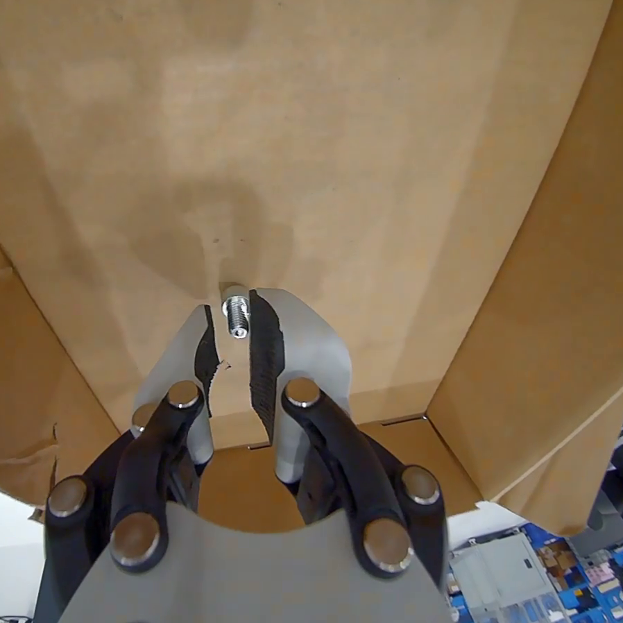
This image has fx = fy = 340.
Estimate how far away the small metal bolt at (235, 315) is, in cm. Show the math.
Physical size ≈ 2.1 cm
Endpoints: (235, 285), (235, 337)
Size in the image = 337 - 285 = 52 px
Depth = focal length · physical size / size in the image = 340 · 2.1 / 52 = 13.7 cm
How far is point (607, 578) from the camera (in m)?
3.52
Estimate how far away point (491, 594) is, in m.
4.13
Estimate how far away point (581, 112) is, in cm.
10.4
